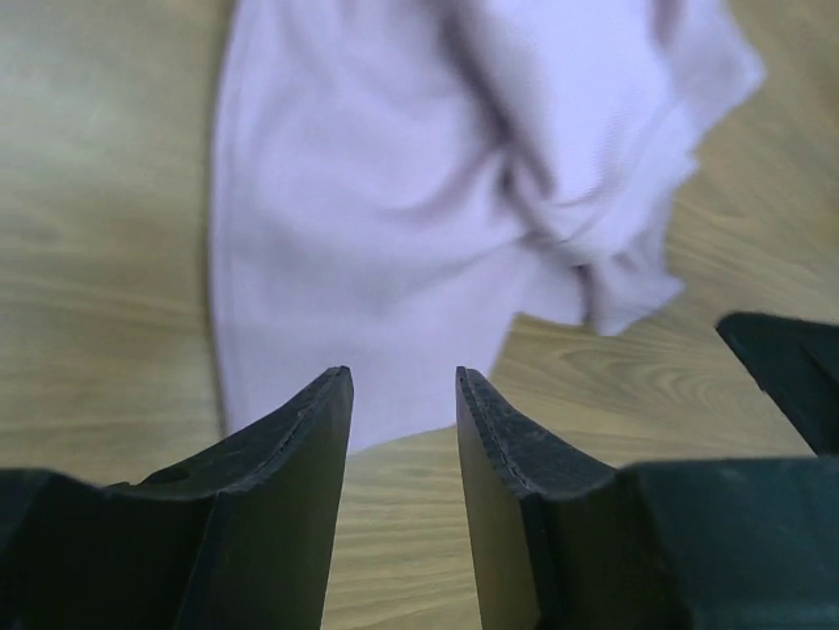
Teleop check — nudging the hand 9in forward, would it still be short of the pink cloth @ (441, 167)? no
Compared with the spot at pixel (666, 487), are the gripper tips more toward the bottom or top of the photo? top
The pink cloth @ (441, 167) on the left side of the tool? no
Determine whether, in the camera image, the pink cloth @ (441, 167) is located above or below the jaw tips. above
